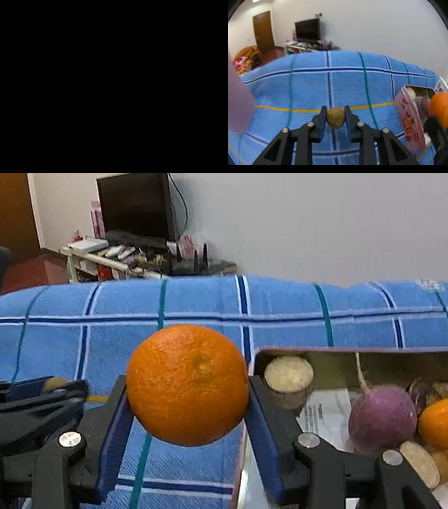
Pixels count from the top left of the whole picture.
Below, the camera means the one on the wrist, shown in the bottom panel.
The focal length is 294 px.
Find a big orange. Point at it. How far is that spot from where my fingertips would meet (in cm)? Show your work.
Where the fingertips would meet: at (189, 388), depth ~ 12.9 cm
Big orange: at (188, 385), depth ~ 9.4 cm
Forward = object depth - fingertip depth = 9.4 - 12.9 = -3.5 cm
Right of the fingertips ~ -0.1 cm
Down from the fingertips ~ -1.1 cm
Total distance = sqrt(forward**2 + right**2 + down**2) = sqrt((-3.5)**2 + (-0.1)**2 + (-1.1)**2) = 3.7 cm
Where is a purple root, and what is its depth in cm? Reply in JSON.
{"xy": [381, 417], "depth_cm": 14.0}
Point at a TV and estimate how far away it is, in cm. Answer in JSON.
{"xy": [135, 208], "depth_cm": 182.9}
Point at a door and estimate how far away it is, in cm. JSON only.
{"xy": [2, 194], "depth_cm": 342.4}
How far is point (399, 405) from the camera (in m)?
0.139
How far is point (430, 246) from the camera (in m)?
0.825
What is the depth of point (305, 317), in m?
0.260
